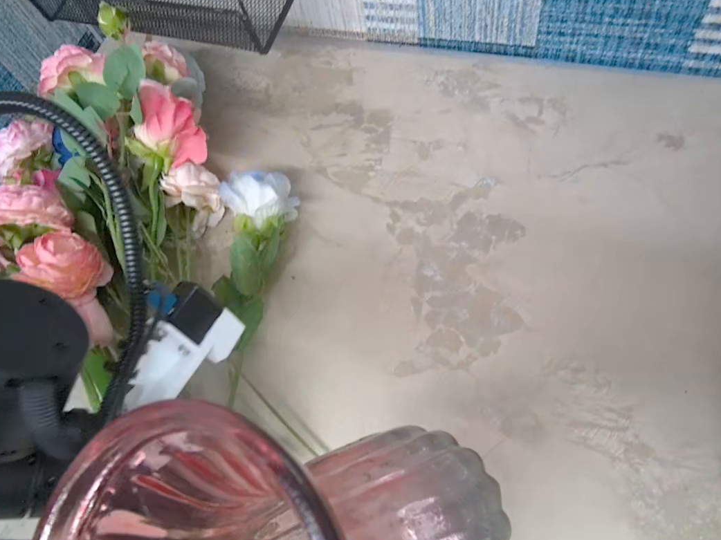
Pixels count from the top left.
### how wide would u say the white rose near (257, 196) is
Approximately 6.2 centimetres

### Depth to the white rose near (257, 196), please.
Approximately 43.8 centimetres

